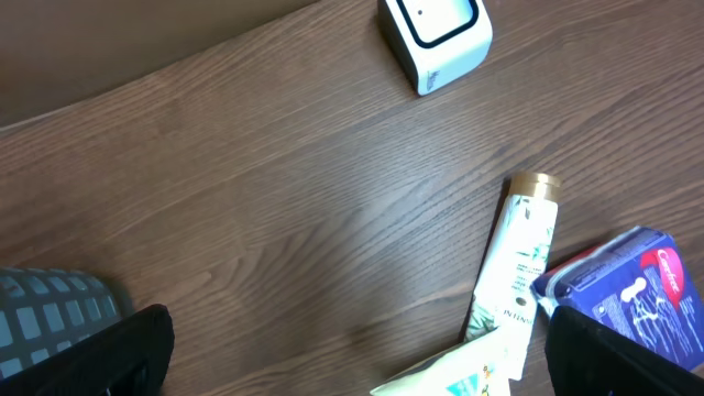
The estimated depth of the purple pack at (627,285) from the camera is 0.309 metres.
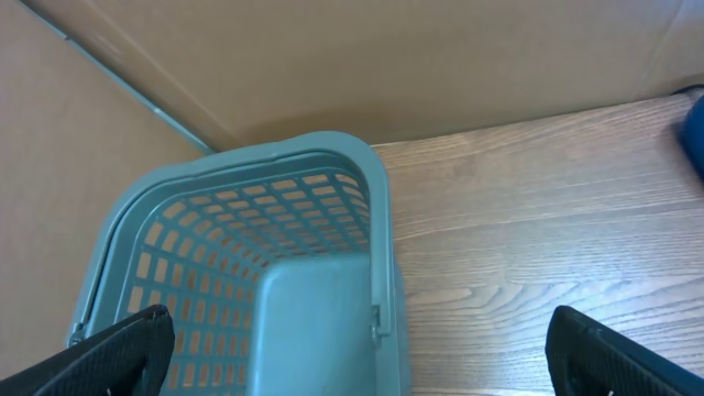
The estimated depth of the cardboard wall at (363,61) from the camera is 0.499 metres.
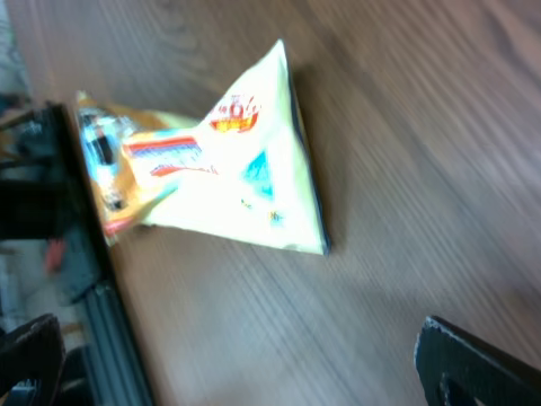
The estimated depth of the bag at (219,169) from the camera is 0.267 metres.
